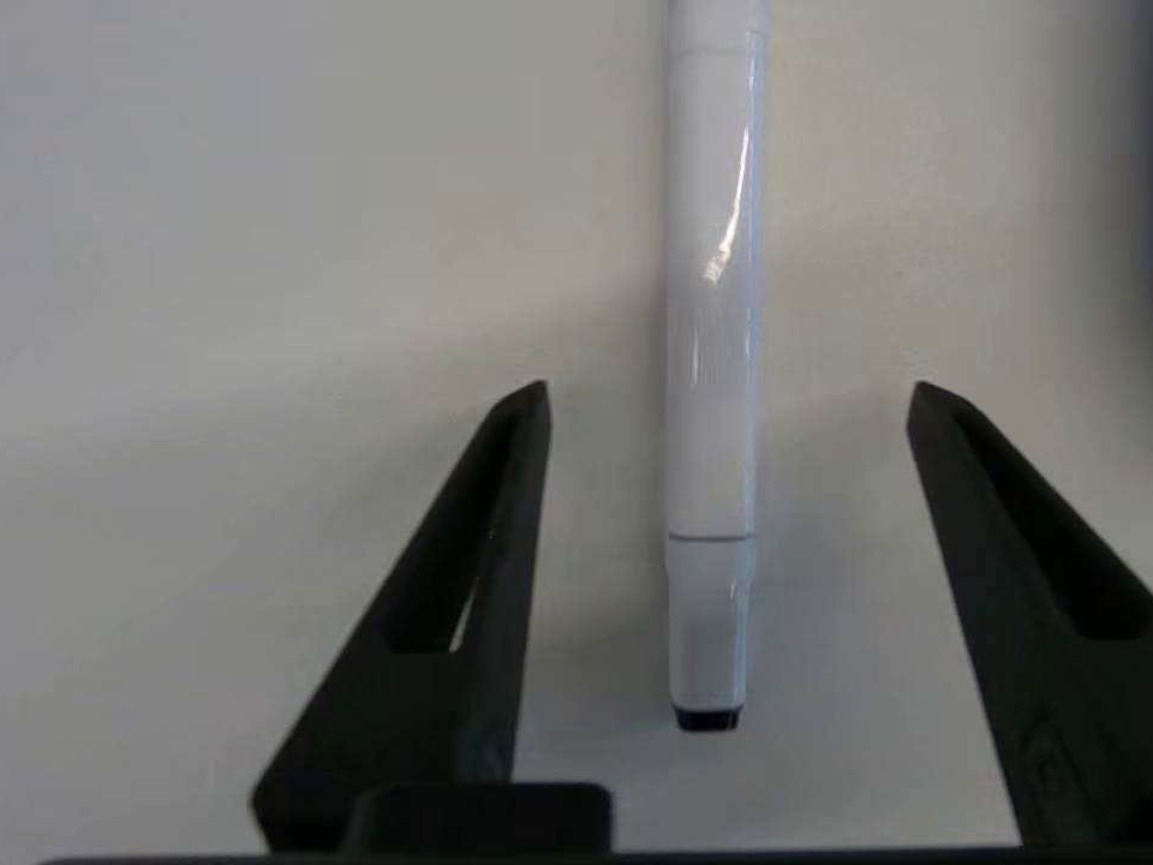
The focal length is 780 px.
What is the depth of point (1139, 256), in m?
0.159
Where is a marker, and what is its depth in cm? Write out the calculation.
Position in the image: (716, 362)
Opposite edges: (666, 364), (757, 366)
Size in the image = sqrt((757 - 666)**2 + (366 - 364)**2) = 91 px
Actual size ~ 1.7 cm
Depth = focal length * actual size / size in the image = 780 * 1.7 / 91 = 14.6 cm
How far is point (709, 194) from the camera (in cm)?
14.5
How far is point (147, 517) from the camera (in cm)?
15.1
